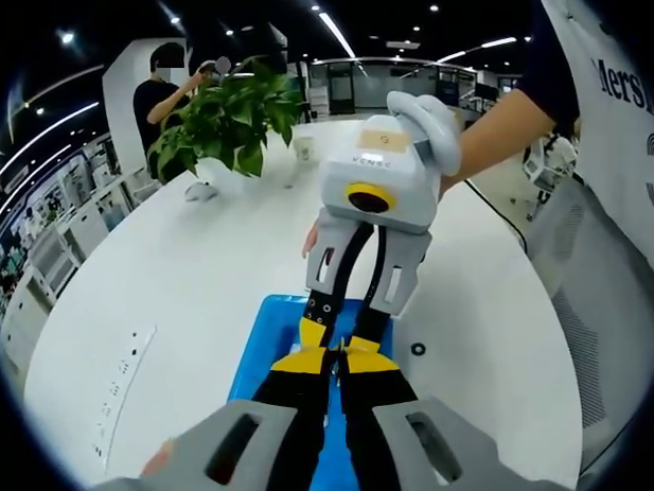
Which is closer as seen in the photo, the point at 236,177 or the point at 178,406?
the point at 178,406

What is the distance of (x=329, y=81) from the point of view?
4857 millimetres

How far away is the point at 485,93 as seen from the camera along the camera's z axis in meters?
2.931

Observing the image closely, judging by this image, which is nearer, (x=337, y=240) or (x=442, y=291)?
(x=337, y=240)

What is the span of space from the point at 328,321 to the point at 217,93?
0.522 metres

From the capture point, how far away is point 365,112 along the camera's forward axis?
5301 mm

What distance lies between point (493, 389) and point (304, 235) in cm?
35.3

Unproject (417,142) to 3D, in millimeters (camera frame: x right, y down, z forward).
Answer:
(48, -56, 105)

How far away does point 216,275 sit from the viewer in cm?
32.4

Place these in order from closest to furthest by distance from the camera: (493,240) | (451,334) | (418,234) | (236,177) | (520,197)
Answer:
(418,234), (451,334), (493,240), (236,177), (520,197)

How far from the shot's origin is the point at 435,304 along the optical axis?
24.3 centimetres

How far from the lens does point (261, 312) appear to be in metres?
0.200

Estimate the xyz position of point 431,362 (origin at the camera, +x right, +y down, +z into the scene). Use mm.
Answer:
(106, 119, 188)

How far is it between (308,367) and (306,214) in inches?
14.45

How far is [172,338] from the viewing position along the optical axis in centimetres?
23.0

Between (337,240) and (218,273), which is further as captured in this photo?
(218,273)

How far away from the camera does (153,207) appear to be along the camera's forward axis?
0.626 m

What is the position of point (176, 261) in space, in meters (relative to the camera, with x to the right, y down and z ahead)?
(-0.291, 0.030, 0.362)

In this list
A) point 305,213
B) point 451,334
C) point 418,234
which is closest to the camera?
point 418,234

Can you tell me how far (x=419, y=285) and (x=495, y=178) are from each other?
3207mm

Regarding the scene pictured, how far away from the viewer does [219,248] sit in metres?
0.377

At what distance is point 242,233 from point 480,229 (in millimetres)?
451

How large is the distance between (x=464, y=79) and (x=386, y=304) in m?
6.526
